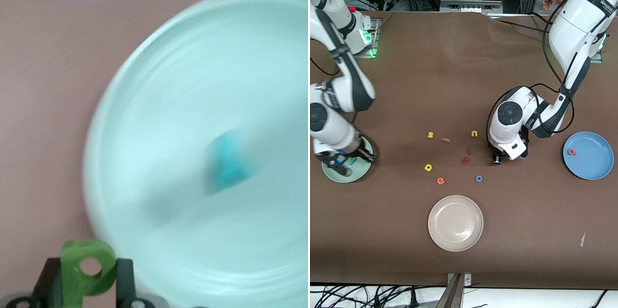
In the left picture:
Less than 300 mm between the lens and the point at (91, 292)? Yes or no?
Yes
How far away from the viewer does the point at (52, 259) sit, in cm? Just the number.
15.0
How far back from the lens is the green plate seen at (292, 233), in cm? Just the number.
24.0
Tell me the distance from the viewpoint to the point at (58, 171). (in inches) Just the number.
8.8
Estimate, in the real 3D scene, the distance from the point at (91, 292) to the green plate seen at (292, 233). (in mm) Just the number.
147
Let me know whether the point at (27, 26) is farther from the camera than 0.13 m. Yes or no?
Yes
